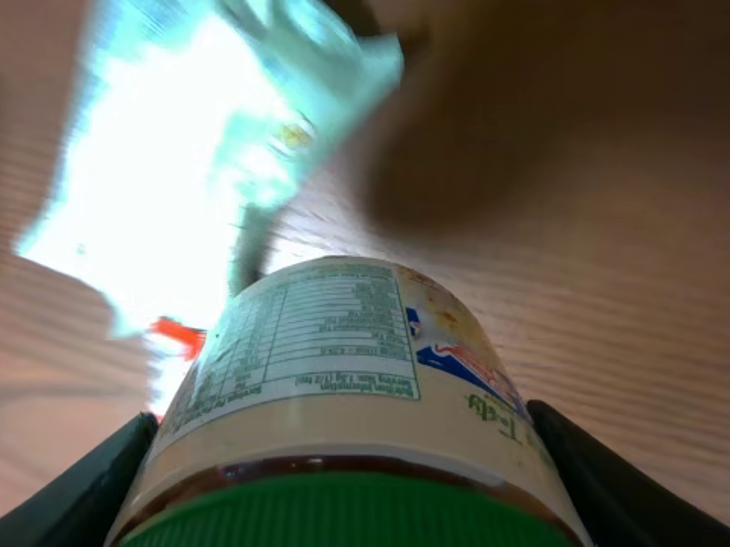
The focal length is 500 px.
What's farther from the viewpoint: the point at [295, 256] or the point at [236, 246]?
the point at [295, 256]
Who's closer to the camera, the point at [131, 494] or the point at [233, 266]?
the point at [131, 494]
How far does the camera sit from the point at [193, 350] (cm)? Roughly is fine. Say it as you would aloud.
seventeen centimetres
